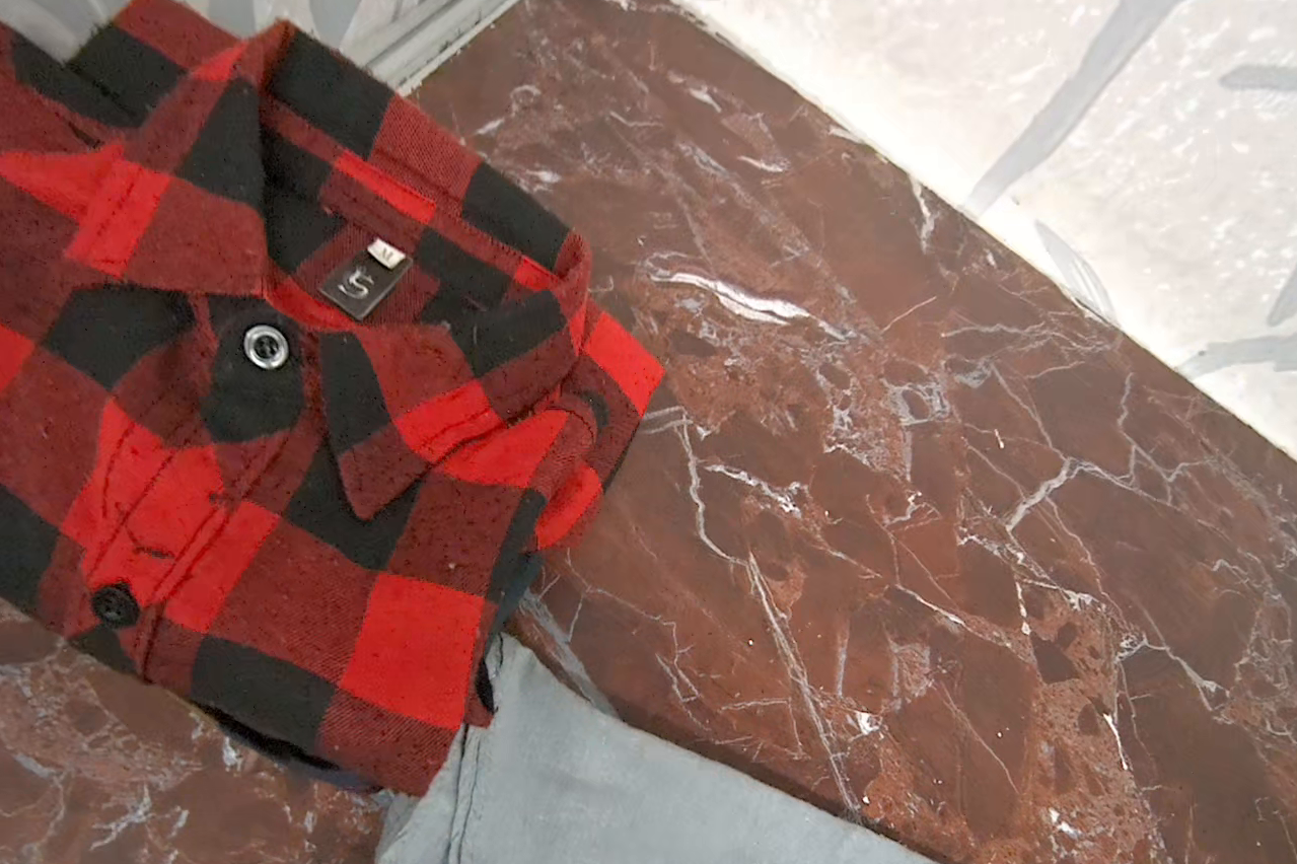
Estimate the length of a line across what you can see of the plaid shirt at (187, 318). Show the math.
Real span ≈ 20.2 cm
Endpoints: (22, 608), (338, 55)
Apparent span = √((338 − 22)² + (608 − 55)²) = 637 px
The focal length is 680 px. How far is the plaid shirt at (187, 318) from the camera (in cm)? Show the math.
Depth = focal length × real span ÷ apparent span = 680 × 20.2 ÷ 637 = 21.6 cm
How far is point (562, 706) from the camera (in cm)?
27.2
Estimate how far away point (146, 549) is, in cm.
18.4
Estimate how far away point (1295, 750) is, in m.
0.40
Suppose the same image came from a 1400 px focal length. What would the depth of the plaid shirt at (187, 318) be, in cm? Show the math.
Depth = focal length × real span ÷ apparent span = 1400 × 20.2 ÷ 637 = 44.4 cm
